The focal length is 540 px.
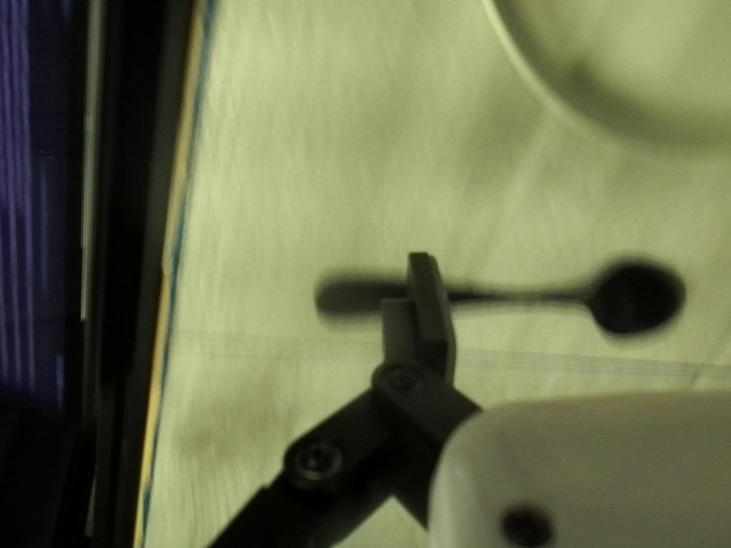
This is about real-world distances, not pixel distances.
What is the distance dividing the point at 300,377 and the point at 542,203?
0.422ft

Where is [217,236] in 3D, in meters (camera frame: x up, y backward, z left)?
(0.014, -0.198, 0.053)

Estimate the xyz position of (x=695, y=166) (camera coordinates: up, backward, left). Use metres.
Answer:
(0.047, -0.238, -0.144)

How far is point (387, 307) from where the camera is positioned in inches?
5.50

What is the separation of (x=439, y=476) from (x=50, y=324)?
16.1 centimetres

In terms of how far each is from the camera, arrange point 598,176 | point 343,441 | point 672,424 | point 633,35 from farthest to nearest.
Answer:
point 598,176
point 633,35
point 343,441
point 672,424

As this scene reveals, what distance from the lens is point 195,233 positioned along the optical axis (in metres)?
0.195

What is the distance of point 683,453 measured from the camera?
0.246 feet

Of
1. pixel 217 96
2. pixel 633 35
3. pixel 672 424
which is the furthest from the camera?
pixel 633 35

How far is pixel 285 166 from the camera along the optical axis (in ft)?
0.622

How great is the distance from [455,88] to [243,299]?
0.364ft

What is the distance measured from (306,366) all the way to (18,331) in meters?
0.109

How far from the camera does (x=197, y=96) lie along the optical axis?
172 mm

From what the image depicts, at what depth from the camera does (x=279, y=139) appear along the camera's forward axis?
0.604ft

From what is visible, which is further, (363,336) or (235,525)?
(363,336)

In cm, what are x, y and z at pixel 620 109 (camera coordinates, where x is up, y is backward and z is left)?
(6.1, -20.3, -9.4)

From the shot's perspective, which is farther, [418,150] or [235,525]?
[418,150]

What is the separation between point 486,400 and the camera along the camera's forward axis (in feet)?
0.945

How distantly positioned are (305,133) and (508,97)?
75mm

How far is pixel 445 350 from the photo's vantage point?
0.373ft

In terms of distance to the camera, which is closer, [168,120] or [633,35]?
[168,120]

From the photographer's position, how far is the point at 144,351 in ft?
0.714

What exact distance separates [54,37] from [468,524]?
15.1 centimetres
